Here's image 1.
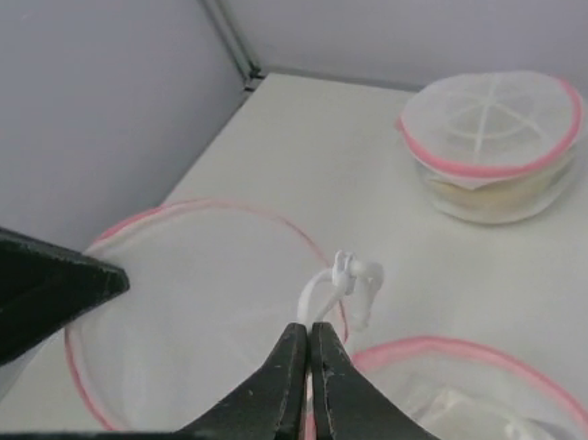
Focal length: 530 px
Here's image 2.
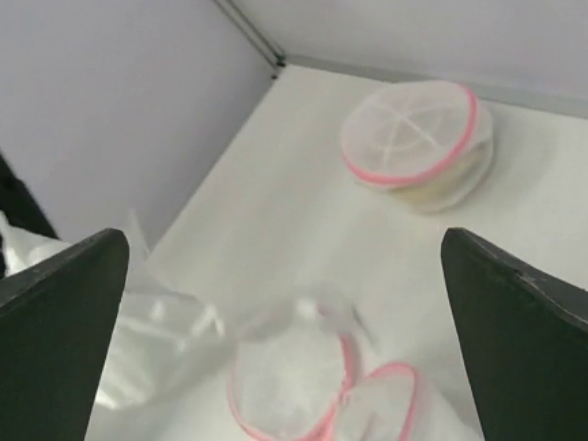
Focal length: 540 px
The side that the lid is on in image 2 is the right.
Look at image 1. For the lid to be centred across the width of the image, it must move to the left.
